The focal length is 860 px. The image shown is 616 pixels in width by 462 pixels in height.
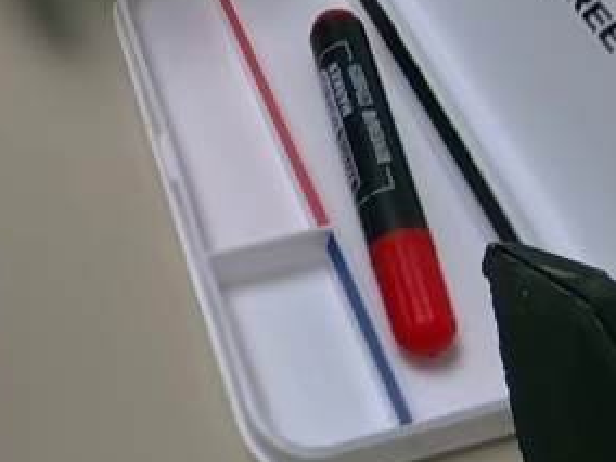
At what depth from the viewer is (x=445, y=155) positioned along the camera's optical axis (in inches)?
10.41

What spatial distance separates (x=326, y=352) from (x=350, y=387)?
0.011 m

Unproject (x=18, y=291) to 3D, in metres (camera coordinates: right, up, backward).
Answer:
(-0.081, -0.017, -0.231)

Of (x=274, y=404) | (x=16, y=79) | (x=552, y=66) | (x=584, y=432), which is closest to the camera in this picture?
(x=584, y=432)

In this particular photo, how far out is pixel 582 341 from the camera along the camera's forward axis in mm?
100

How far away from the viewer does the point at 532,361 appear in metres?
0.111

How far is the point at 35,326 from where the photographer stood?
0.225m

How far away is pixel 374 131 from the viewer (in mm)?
255

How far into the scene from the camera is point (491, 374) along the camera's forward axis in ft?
0.735

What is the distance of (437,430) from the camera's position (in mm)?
208

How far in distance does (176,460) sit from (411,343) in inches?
2.59

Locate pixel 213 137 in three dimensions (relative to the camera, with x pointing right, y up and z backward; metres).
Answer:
(-0.030, 0.029, -0.265)

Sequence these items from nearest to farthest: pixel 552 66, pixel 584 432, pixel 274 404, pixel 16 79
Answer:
pixel 584 432 → pixel 274 404 → pixel 552 66 → pixel 16 79

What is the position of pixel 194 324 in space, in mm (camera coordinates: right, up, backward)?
(-31, -25, -231)

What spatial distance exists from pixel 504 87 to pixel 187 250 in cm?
10.4

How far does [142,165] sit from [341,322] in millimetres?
81

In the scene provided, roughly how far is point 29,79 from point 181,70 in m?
0.052

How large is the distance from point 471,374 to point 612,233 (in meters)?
0.049

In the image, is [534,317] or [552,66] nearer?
[534,317]

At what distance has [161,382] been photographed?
8.62 inches

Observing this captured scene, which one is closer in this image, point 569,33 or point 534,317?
point 534,317

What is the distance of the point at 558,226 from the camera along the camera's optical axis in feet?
0.778
